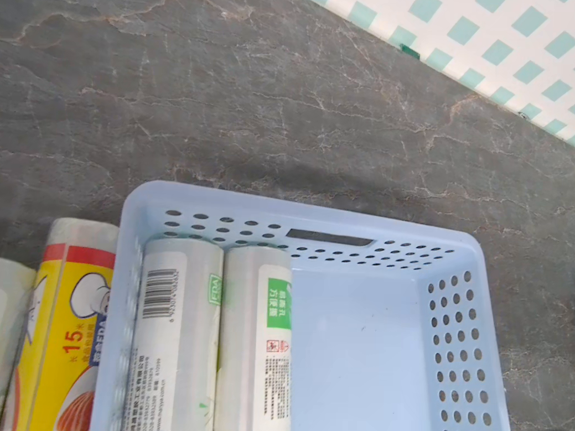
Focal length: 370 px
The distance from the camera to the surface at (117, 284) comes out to 8in.
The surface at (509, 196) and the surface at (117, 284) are 18in apart.
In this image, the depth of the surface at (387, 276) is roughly 13in.
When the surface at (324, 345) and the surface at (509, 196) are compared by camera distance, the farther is the surface at (509, 196).
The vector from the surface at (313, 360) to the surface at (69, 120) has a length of 10in.
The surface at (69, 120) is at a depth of 12in.
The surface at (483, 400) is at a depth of 10in.
